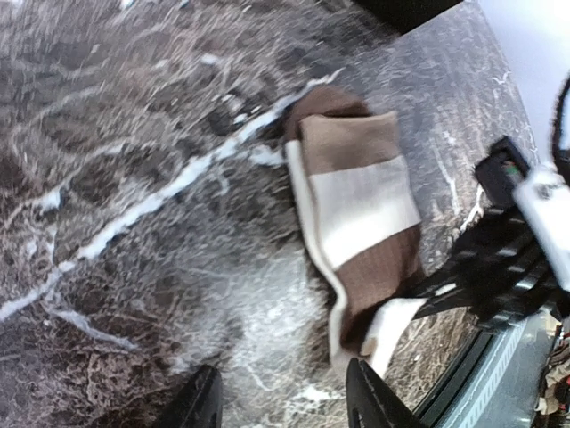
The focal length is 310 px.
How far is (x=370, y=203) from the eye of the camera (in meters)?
0.163

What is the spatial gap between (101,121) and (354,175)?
0.406 ft

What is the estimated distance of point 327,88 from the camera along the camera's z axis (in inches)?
6.50

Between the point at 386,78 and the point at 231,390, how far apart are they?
220mm

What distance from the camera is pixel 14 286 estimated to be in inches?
3.21

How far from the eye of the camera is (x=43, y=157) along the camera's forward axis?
9.2 centimetres

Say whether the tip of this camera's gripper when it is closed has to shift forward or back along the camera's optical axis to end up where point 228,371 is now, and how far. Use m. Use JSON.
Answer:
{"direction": "forward", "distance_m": 0.030}

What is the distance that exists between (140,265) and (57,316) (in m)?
0.039

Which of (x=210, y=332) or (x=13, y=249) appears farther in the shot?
(x=210, y=332)

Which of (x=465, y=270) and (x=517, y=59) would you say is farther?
(x=517, y=59)

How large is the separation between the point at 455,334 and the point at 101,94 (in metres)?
0.290

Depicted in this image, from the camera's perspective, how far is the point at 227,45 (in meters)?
0.136

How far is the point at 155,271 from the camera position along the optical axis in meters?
0.111

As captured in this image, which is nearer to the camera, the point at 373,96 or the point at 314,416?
the point at 314,416

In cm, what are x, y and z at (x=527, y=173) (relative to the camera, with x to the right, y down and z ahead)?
(11.6, -1.9, 10.8)

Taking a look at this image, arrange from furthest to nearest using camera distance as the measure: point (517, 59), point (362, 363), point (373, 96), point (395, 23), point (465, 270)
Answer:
point (517, 59)
point (395, 23)
point (373, 96)
point (465, 270)
point (362, 363)

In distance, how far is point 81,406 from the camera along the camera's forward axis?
0.087m

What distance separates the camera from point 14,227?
8.4cm

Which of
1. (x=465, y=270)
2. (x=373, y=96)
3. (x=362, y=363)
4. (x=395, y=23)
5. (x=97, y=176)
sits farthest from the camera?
(x=395, y=23)

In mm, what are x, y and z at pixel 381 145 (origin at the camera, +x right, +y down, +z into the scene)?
(60, -40, 168)

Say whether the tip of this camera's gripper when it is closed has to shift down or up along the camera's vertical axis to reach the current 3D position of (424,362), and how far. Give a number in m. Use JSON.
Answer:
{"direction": "down", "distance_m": 0.056}

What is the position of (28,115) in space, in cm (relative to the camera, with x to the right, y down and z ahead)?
(-9.8, -3.9, 8.9)

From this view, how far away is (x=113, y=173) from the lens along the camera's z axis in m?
0.106

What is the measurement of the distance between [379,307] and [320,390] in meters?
0.055

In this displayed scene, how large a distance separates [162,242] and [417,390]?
7.95 inches

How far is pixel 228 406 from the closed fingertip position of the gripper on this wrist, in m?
0.049

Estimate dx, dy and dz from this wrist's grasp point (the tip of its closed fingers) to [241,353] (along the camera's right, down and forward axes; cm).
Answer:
(-1.8, 0.8, 3.4)
